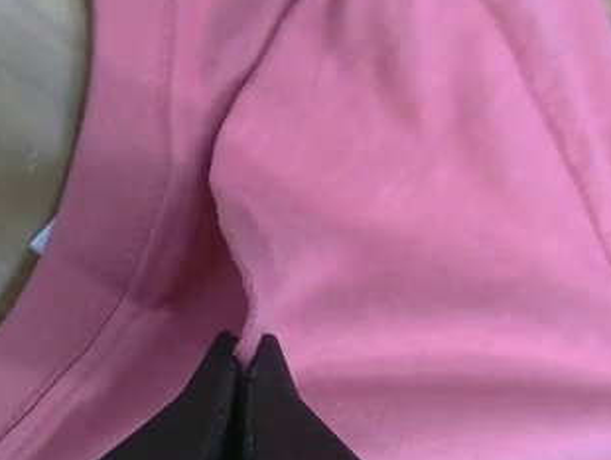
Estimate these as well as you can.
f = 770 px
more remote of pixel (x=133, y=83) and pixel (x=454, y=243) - Pixel (x=454, y=243).
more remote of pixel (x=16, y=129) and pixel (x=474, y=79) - Pixel (x=474, y=79).
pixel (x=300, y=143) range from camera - 0.203 m.
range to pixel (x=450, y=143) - 0.225 m.
